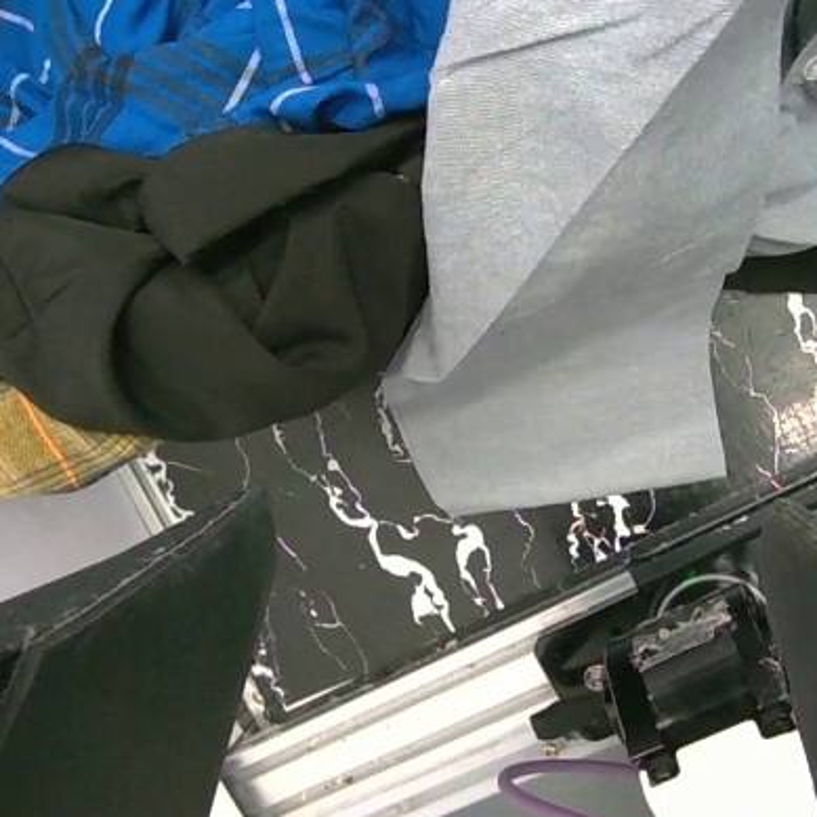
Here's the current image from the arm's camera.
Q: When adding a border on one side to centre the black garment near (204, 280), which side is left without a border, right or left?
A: right
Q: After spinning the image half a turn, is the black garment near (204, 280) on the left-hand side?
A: no
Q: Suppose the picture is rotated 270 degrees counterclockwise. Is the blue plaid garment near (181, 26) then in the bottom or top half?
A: top
